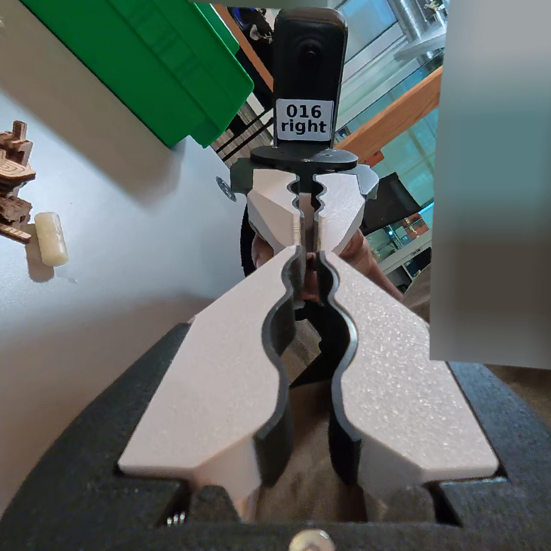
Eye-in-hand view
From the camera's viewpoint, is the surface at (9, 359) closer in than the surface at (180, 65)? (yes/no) yes
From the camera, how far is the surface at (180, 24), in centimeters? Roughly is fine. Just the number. 33
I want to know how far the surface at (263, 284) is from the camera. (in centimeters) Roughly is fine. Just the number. 11
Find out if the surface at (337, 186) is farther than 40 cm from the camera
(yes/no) no
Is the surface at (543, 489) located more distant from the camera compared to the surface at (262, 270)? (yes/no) no
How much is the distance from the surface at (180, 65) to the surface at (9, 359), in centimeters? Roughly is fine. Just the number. 29
